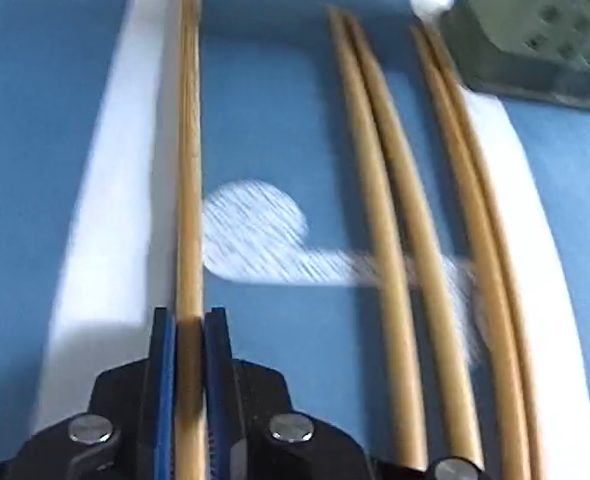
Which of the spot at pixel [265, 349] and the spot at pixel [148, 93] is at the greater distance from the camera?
The spot at pixel [148, 93]
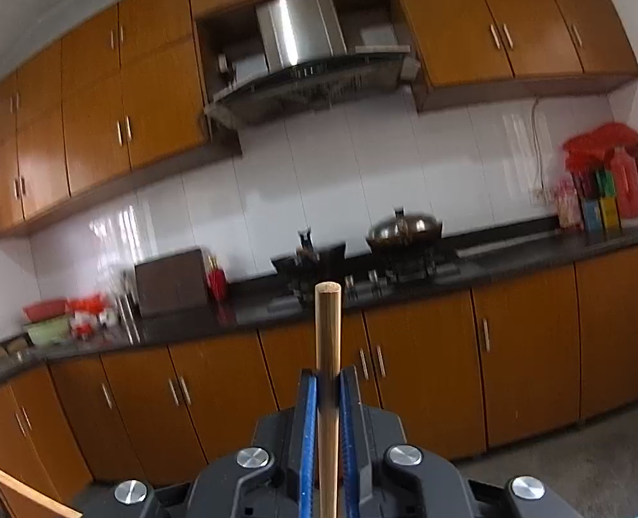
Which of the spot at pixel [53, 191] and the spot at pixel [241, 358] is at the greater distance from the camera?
The spot at pixel [53, 191]
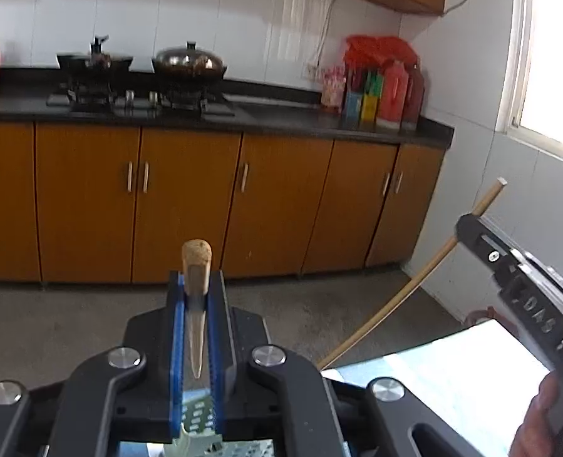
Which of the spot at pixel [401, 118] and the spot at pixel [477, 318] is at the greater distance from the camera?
The spot at pixel [401, 118]
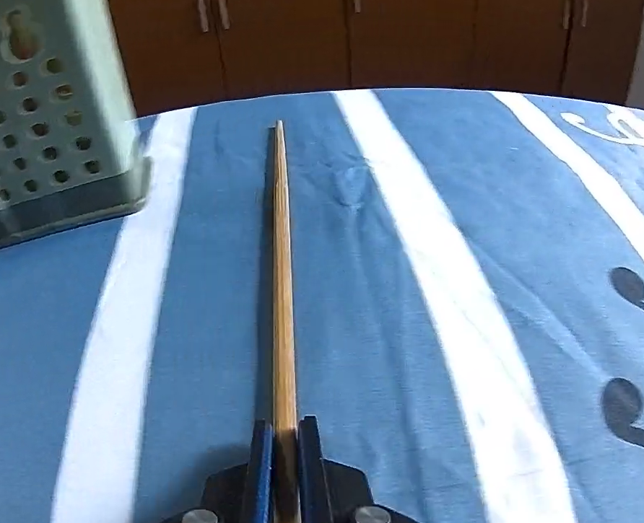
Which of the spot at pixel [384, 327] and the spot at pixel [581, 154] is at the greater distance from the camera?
The spot at pixel [581, 154]
